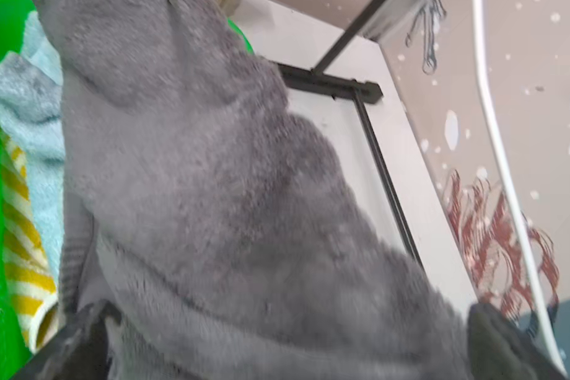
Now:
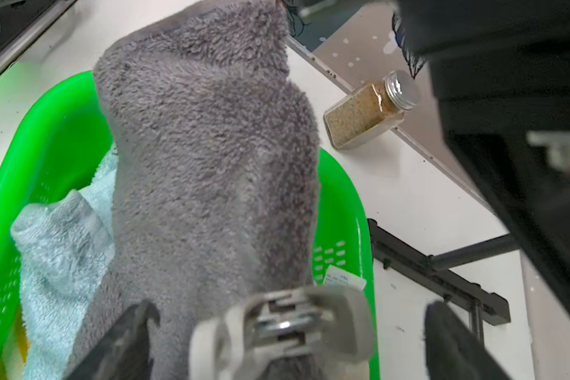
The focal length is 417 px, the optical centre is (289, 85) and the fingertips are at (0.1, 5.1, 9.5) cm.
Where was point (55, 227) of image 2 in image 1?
[9, 69]
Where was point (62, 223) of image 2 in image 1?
[13, 68]
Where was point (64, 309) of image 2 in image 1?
[41, 128]
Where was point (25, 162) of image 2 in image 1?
out of view
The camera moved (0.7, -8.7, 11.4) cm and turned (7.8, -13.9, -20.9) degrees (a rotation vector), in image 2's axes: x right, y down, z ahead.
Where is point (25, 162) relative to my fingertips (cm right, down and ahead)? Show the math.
Match in image 1: out of view, so can't triangulate
Depth by eye ≈ 22.7 cm
Right of the camera ≈ -14.4 cm
Down from the camera ≈ 3.9 cm
From the fingertips = (right, down, depth) - fingertips = (-14.4, 3.9, 22.7) - (0.1, 5.1, 9.5) = (-14.5, -1.2, 13.2) cm
Would closing now pinch that exact spot? no
